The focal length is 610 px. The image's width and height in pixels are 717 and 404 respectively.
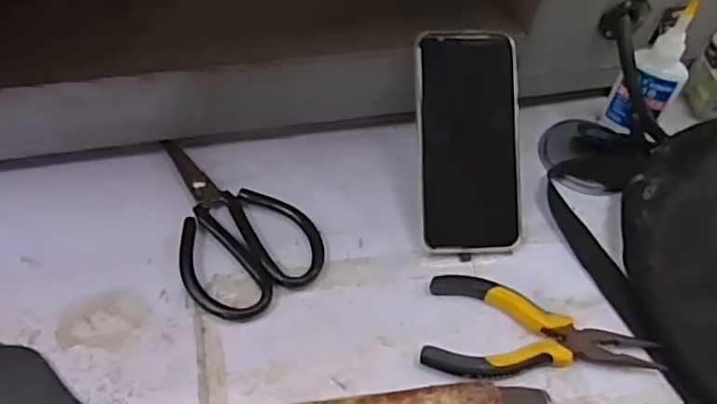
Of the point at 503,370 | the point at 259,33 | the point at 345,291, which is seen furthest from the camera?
the point at 259,33

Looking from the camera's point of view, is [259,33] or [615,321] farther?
[259,33]

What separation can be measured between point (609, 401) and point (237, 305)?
0.837 feet

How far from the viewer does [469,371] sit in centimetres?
39.9

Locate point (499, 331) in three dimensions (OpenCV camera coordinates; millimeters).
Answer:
(98, 90, 428)

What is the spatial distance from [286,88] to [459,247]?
0.19m

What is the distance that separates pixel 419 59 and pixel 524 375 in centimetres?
23.7

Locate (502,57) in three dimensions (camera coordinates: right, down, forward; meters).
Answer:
(0.107, -0.107, 0.456)

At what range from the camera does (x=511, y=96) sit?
460 mm

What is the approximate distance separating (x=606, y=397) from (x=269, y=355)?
0.733ft

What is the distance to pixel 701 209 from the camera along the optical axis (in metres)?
0.43

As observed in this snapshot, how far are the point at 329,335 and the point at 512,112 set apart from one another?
0.698 ft

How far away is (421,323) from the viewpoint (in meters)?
0.43

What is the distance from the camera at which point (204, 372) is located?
400mm

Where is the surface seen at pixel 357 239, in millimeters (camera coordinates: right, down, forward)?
(-1, 29, 466)

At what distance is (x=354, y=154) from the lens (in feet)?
1.70

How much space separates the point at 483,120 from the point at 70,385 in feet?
1.10

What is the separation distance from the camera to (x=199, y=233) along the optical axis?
0.46m

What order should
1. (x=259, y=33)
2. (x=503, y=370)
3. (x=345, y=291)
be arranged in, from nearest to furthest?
(x=503, y=370) < (x=345, y=291) < (x=259, y=33)

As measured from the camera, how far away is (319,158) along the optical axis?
51.4 centimetres

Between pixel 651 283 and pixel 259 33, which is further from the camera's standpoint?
pixel 259 33

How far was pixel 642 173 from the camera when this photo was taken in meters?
0.48
